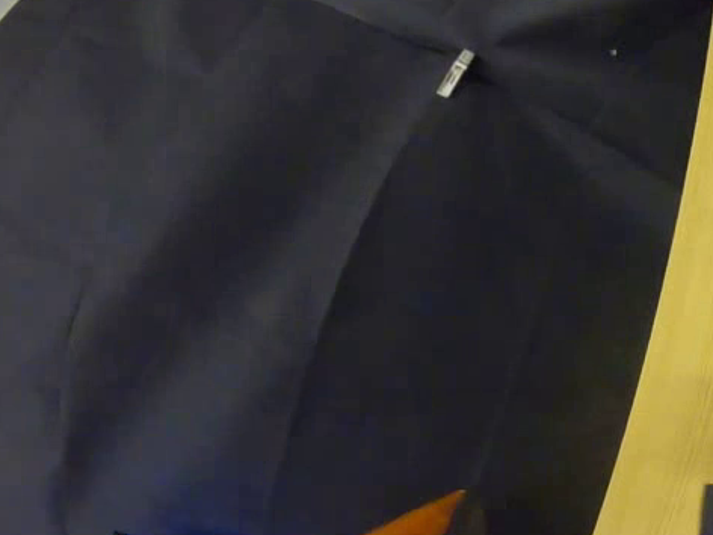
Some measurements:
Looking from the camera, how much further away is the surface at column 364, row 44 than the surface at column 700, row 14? 22.8 cm
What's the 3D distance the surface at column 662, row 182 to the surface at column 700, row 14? 41.0 cm
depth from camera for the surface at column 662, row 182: 82.6 cm
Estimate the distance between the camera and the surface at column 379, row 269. 74.2 cm
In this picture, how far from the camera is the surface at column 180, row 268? 70.0 cm
